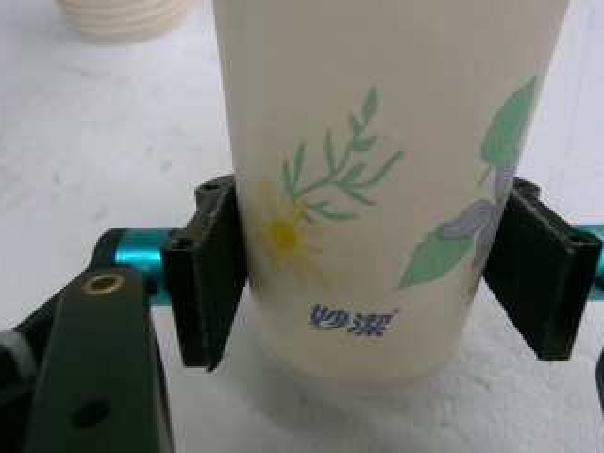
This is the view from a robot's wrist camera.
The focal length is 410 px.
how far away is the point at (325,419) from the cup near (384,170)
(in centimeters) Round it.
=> 8 centimeters
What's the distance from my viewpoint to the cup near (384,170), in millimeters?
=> 61 millimeters
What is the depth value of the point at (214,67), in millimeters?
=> 220 millimeters
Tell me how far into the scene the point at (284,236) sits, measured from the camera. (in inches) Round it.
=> 3 inches
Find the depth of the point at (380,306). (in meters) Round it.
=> 0.08 meters
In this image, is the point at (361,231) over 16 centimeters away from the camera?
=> no
